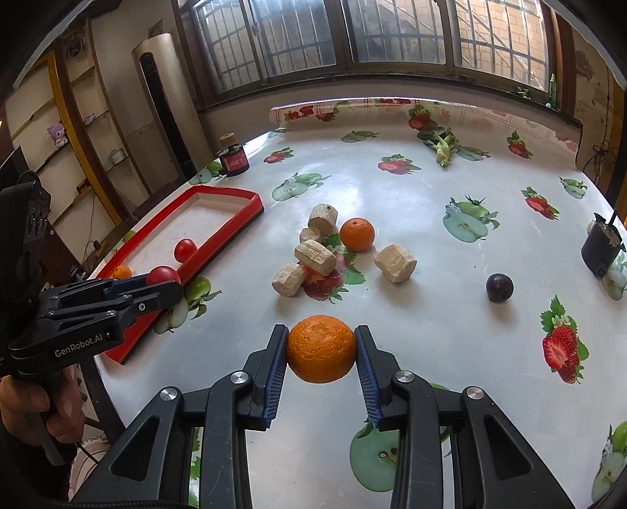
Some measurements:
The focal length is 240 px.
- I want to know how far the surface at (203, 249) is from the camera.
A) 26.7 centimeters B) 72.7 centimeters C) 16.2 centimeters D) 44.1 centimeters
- A
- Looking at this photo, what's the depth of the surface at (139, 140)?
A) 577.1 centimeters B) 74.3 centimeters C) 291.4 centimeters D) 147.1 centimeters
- D
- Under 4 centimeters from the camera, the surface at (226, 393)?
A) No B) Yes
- A
